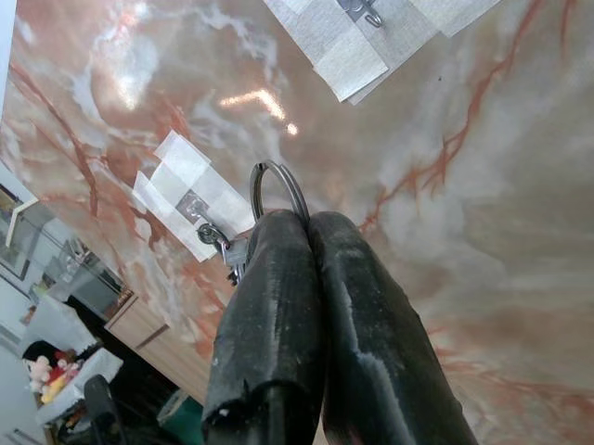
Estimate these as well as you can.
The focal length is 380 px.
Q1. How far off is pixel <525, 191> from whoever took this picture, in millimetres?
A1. Roughly 204 mm from the viewpoint.

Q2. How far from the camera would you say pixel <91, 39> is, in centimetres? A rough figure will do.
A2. Around 30 cm.

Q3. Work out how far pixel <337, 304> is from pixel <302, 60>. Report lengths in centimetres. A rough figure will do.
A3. Straight line: 20 cm.

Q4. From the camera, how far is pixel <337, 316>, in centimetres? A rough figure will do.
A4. Maybe 6 cm.

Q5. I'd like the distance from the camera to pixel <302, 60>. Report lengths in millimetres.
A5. The depth is 226 mm.

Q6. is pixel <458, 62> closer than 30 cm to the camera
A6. yes

